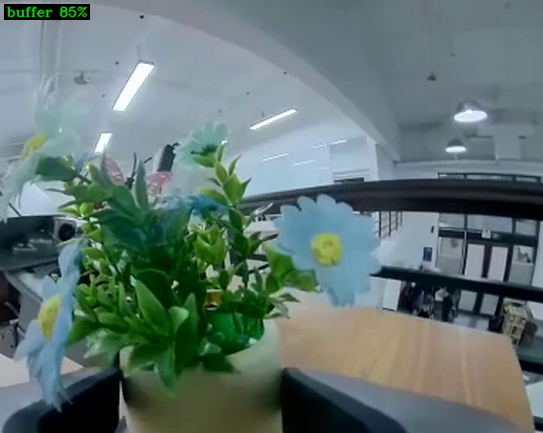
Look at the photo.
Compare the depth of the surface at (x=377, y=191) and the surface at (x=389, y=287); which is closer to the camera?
the surface at (x=377, y=191)
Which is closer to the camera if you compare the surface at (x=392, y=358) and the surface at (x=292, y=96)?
the surface at (x=392, y=358)
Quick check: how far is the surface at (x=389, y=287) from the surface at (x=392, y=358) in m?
6.01 m
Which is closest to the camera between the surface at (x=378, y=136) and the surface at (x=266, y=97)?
the surface at (x=378, y=136)
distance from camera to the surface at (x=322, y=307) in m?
0.45 m
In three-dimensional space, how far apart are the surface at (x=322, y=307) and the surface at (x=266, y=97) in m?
5.32 m
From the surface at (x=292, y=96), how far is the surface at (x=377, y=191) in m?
4.95 m
